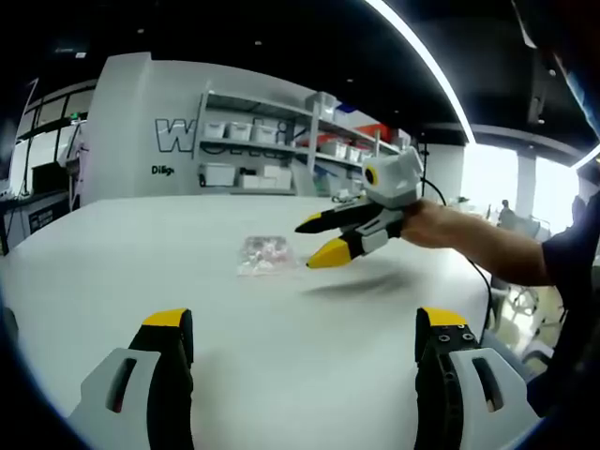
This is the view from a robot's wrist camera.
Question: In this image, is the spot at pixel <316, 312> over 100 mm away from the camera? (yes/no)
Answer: Yes

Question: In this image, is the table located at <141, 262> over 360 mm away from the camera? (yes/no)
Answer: No

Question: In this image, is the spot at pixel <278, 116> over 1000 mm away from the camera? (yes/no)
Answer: Yes

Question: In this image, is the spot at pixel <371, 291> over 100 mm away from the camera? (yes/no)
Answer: Yes

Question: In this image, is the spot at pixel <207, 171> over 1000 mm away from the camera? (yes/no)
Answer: Yes

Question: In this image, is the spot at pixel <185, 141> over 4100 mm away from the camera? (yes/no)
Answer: No

